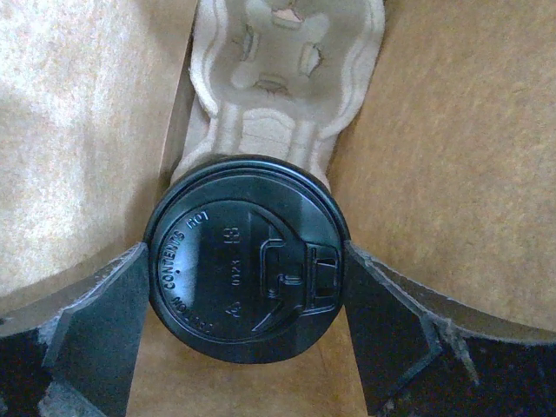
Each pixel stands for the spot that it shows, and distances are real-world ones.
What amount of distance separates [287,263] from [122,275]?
0.196 ft

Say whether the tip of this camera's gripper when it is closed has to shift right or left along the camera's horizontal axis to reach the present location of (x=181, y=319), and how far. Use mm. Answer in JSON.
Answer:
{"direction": "left", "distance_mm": 24}

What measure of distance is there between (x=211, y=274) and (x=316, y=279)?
0.039 meters

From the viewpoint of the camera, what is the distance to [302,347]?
0.469 feet

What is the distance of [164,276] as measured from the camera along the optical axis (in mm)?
111

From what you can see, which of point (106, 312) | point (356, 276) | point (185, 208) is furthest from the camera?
point (185, 208)

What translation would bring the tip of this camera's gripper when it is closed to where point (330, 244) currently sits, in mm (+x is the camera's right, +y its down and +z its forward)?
(32, -4, -10)

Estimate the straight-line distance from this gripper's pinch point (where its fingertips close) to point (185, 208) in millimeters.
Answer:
31

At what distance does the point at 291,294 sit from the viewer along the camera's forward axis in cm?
14.1

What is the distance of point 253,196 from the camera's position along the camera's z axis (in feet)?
0.448

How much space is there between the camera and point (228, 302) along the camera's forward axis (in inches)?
5.54

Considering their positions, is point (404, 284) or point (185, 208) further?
point (185, 208)

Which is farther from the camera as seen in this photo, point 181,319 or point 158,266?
point 181,319

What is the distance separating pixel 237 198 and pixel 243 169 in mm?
11

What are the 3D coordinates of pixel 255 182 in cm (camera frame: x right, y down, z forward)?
(-0.8, -0.9, 13.6)

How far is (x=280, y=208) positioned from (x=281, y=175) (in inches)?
0.47

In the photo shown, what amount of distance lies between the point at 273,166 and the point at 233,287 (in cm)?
4.7

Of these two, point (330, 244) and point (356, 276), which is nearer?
point (356, 276)

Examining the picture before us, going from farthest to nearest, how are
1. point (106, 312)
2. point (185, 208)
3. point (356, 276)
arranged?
1. point (185, 208)
2. point (356, 276)
3. point (106, 312)

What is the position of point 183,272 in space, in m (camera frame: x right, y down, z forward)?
(-0.035, 0.024, 0.138)

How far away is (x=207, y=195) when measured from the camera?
135 mm

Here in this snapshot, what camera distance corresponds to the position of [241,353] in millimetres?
143

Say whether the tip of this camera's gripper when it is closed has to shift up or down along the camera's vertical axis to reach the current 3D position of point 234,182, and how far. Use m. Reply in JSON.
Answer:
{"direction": "up", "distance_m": 0.027}

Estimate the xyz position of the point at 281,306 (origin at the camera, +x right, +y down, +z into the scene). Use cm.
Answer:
(0.1, 3.7, 14.2)

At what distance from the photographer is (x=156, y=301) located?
102 millimetres

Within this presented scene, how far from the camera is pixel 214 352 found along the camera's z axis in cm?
14.2
